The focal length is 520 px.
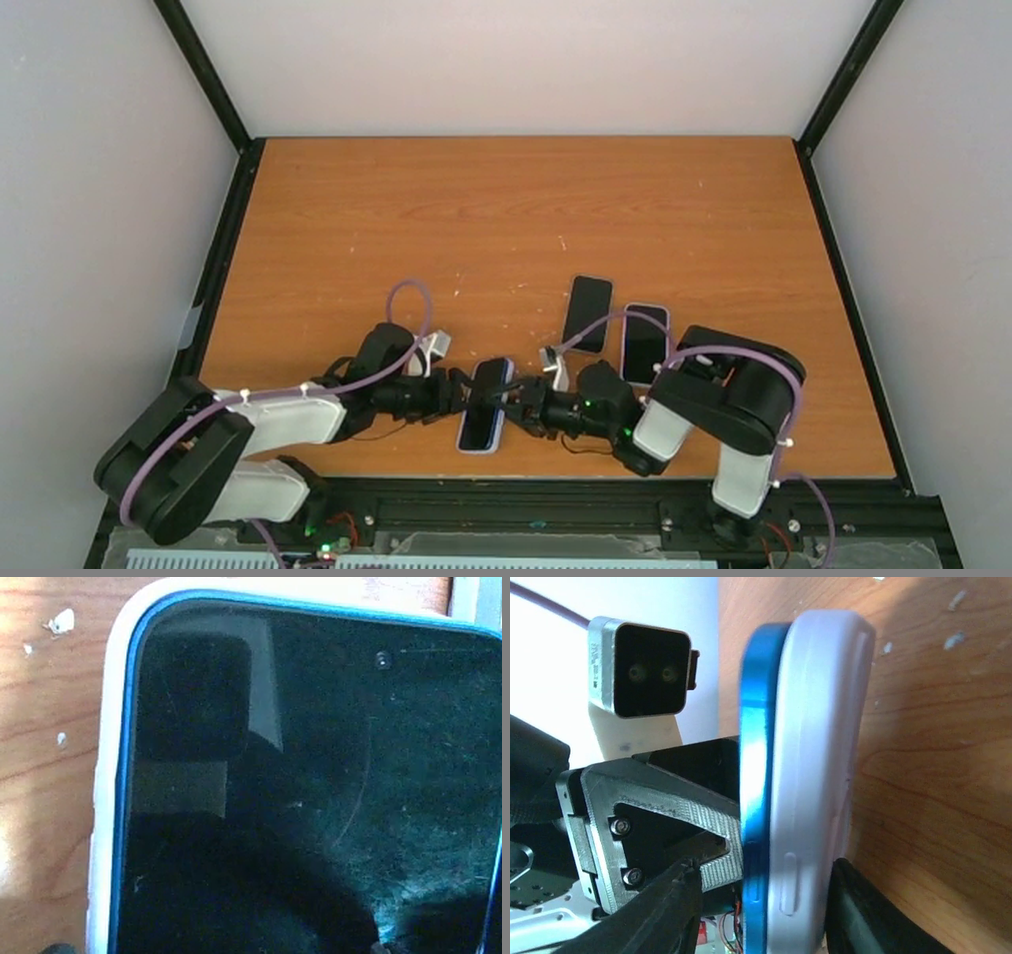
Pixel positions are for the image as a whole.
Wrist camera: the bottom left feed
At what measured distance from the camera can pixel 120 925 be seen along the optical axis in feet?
0.308

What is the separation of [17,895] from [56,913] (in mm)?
10

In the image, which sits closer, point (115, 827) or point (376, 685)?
point (115, 827)

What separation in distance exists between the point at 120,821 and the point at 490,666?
0.091 meters

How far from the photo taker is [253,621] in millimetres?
97

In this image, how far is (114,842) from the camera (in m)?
0.092

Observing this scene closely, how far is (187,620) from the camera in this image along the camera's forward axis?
0.299 feet

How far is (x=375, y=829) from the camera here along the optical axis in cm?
11.7

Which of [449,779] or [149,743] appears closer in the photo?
[149,743]

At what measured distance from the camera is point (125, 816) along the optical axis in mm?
91

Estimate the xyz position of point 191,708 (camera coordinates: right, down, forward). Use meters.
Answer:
(-0.011, -0.010, 0.094)

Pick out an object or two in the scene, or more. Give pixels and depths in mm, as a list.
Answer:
- blue-rimmed phone [327, 825]: 112 mm
- pale lilac phone case [105, 864]: 93 mm

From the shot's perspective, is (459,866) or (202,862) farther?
(459,866)

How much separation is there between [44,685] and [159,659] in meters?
0.022

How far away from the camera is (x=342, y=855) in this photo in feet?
0.377

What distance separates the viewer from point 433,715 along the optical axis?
119mm

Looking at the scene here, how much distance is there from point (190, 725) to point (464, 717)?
6.6cm

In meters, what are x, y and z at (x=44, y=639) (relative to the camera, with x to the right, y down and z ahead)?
(-0.037, -0.022, 0.090)
